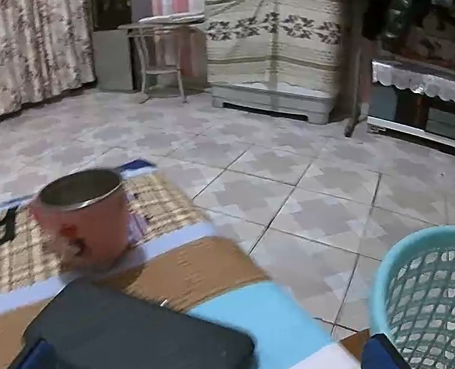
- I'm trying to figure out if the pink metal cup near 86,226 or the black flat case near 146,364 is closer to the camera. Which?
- the black flat case
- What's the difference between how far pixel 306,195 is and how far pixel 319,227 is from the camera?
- 18 cm
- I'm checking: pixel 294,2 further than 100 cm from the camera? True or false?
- true
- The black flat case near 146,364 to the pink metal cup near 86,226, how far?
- 12 cm
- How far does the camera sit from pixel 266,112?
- 223 cm
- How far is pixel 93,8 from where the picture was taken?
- 257 cm
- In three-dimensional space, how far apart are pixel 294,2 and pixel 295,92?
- 51 cm
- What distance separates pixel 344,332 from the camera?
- 82 cm
